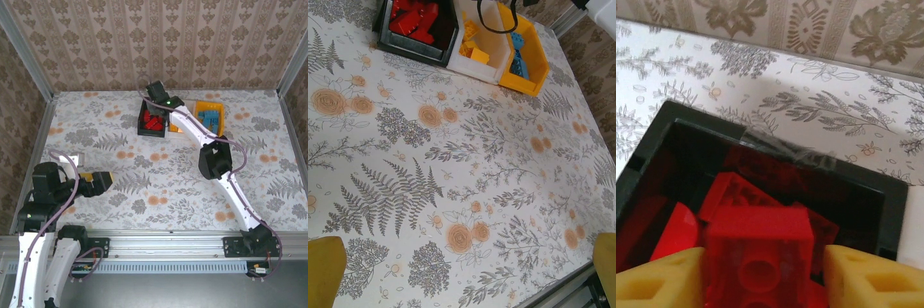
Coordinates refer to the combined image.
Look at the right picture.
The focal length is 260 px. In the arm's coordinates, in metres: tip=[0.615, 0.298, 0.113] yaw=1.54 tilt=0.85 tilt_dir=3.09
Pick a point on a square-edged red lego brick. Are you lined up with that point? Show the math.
Square-edged red lego brick: at (757, 256)
Going straight down, the gripper lands at: (765, 258)
Offset right in the image ≈ -0.003 m
Offset up in the image ≈ 0.001 m
Image right, in the arm's axes = (cos(yaw), sin(yaw)) = (cos(1.54), sin(1.54)) = (0.031, 1.000)
Image up, in the arm's axes = (-sin(yaw), cos(yaw)) = (-1.000, 0.031)
Move = offset right × image right + offset up × image up = -0.003 × (0.031, 1.000) + 0.001 × (-1.000, 0.031) = (-0.001, -0.003) m
Target = tip + move = (0.615, 0.298) + (-0.001, -0.003) = (0.614, 0.295) m
Distance to move = √((-0.001)² + (-0.003)²) = 0.003 m
Lined up (within 0.02 m)? 0.003 < 0.02, so yes
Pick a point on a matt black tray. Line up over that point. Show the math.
Matt black tray: at (617, 203)
Going straight down, the gripper lands at: (765, 258)
Offset right in the image ≈ -0.061 m
Offset up in the image ≈ 0.023 m
Image right, in the arm's axes = (cos(yaw), sin(yaw)) = (cos(1.54), sin(1.54)) = (0.031, 1.000)
Image up, in the arm's axes = (-sin(yaw), cos(yaw)) = (-1.000, 0.031)
Move = offset right × image right + offset up × image up = -0.061 × (0.031, 1.000) + 0.023 × (-1.000, 0.031) = (-0.025, -0.060) m
Target = tip + move = (0.615, 0.298) + (-0.025, -0.060) = (0.590, 0.238) m
Distance to move = √((-0.025)² + (-0.060)²) = 0.065 m
Lined up before the move (within 0.02 m)? 0.065 ≥ 0.02, so no
